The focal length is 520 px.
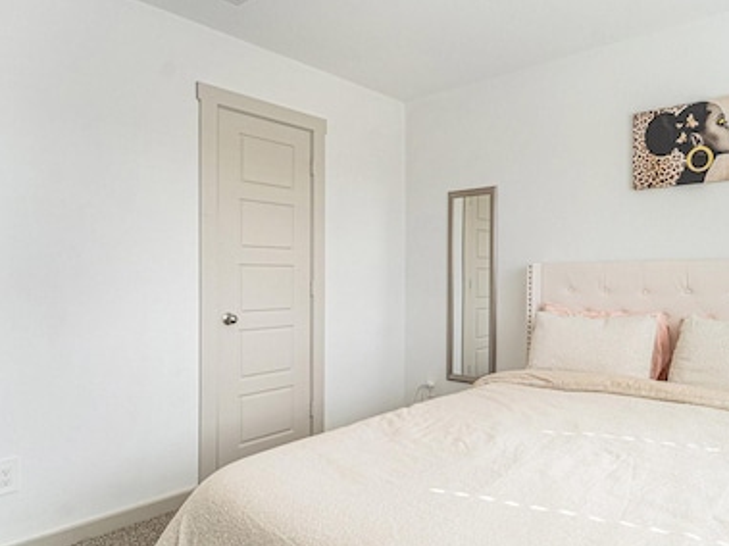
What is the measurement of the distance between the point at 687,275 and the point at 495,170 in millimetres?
1377

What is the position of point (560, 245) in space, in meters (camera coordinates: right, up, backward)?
(1.18, 0.16, -3.02)

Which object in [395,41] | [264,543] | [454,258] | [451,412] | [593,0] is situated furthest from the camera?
[454,258]

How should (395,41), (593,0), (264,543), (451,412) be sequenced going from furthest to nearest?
(395,41) → (593,0) → (451,412) → (264,543)

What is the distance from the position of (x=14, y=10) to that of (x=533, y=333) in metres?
2.76

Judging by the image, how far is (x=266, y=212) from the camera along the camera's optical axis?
125 inches

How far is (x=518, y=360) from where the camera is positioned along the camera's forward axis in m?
3.27

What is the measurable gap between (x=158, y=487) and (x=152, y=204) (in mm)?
1398

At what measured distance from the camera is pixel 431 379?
374 centimetres

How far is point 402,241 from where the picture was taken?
3.95 metres

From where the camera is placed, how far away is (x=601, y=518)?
3.30 ft

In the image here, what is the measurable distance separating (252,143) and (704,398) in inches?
103

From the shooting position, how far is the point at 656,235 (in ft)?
8.59

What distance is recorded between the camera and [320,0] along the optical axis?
2623mm

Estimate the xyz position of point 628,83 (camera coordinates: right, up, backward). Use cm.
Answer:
(146, 104, -278)

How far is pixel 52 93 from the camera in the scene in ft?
8.16

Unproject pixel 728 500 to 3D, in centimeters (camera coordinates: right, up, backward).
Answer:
(81, -51, -105)

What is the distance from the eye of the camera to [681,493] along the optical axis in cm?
111

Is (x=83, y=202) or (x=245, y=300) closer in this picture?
(x=83, y=202)

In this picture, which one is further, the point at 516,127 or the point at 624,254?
the point at 516,127

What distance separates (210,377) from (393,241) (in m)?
1.63

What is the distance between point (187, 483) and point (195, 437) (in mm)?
233

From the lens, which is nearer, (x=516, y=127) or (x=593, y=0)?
(x=593, y=0)
